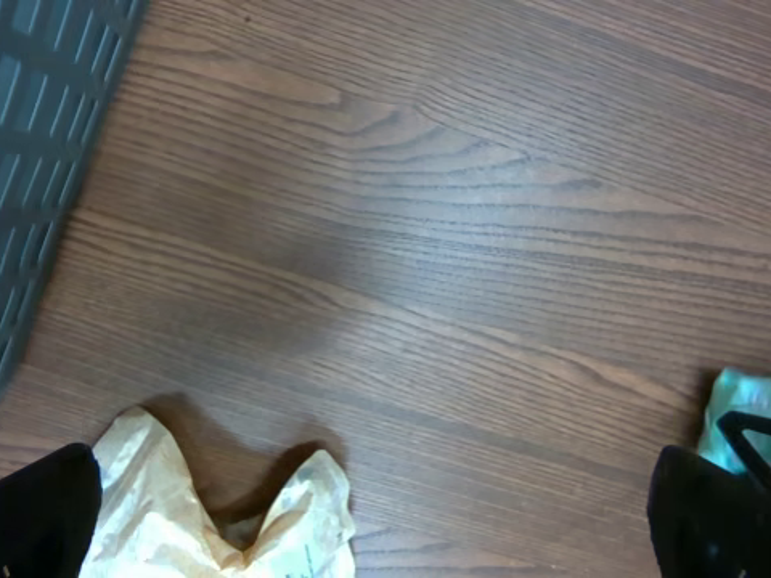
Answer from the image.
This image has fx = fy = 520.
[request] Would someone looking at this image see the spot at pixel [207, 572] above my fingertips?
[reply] No.
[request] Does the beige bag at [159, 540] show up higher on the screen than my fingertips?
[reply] No.
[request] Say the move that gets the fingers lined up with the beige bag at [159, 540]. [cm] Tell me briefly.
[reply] Roughly 13 centimetres to the left and 20 centimetres down.
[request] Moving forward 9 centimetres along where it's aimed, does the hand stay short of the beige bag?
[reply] Yes.
